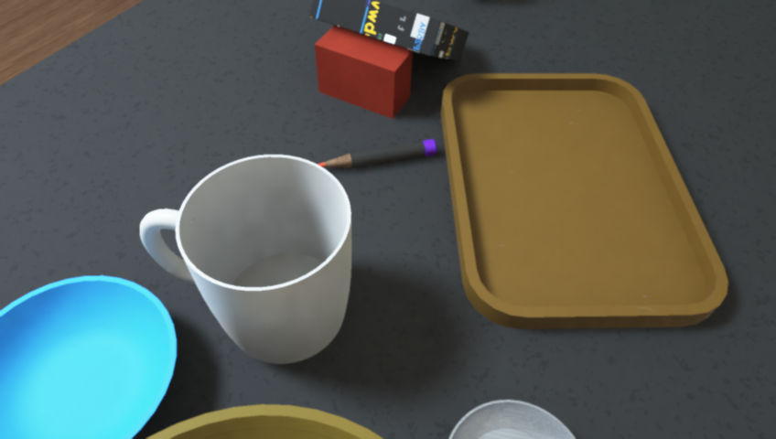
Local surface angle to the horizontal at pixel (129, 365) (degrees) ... 0
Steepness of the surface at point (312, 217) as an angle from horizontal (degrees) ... 87
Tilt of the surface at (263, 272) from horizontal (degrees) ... 0
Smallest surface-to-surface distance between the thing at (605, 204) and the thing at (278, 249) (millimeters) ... 72
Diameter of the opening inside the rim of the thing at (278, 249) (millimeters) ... 80
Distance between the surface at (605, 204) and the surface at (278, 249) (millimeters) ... 226
